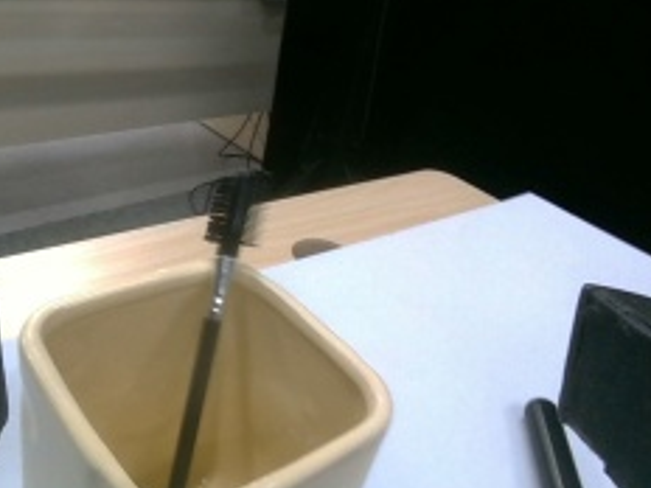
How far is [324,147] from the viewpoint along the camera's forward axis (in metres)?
1.495

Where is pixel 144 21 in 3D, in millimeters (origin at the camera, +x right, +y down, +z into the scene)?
(-441, -543, 1450)

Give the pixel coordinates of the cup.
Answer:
(206, 452)

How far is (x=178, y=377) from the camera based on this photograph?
204 millimetres

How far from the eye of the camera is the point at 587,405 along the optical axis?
0.096 meters

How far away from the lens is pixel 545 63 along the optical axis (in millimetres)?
1126

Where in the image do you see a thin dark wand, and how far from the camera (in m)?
(197, 388), 0.188 m

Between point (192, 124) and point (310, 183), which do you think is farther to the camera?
point (192, 124)

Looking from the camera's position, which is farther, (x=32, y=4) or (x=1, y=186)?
(x=1, y=186)

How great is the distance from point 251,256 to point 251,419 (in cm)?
23.8

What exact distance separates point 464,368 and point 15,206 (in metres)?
1.460

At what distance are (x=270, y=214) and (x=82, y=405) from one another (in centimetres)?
33.4

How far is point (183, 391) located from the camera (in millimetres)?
208

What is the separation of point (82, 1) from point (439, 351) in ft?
4.186

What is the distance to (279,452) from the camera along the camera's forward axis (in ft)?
0.673

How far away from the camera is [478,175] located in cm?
128.8

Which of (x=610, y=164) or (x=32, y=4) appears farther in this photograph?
(x=32, y=4)

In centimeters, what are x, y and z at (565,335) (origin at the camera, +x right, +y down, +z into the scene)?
(15.0, 5.9, 41.9)

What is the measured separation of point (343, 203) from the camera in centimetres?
55.5
